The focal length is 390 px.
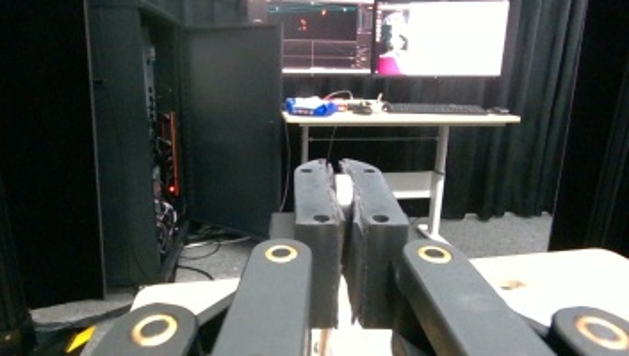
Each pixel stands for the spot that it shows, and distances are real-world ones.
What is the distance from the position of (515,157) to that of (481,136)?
10.72 inches

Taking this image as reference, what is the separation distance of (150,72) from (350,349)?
1612mm

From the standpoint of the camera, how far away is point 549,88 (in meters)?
2.307

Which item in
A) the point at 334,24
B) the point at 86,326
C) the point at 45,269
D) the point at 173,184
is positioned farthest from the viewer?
the point at 173,184

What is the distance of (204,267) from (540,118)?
2.109 metres

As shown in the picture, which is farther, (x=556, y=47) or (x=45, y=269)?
(x=556, y=47)

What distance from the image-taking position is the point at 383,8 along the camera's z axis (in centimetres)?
175.6

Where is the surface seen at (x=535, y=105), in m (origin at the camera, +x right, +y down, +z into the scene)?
(1.307, -0.429, 2.337)

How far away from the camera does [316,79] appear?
6.315 feet

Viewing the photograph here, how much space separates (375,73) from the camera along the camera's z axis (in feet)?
6.085

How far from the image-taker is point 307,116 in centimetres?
148.3

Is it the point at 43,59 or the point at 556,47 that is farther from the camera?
the point at 556,47

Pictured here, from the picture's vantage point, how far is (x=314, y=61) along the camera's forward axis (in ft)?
5.845

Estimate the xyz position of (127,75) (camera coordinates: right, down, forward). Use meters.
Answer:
(-0.647, -0.354, 1.297)

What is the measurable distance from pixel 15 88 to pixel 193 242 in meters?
1.142

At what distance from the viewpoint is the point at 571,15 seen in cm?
218.5

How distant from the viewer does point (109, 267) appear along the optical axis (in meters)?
1.440

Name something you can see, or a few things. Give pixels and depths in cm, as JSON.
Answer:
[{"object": "dark cabinet", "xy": [139, 136], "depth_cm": 135.9}]
